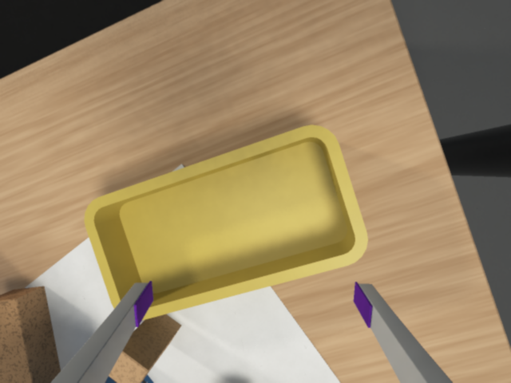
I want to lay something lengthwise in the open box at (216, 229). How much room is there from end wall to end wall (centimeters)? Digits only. 19.1
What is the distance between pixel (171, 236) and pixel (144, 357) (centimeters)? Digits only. 9.5
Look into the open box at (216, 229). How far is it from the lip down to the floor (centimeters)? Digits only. 3.5
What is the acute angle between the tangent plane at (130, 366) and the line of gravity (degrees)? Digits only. 90
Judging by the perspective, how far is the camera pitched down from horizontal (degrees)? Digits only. 81
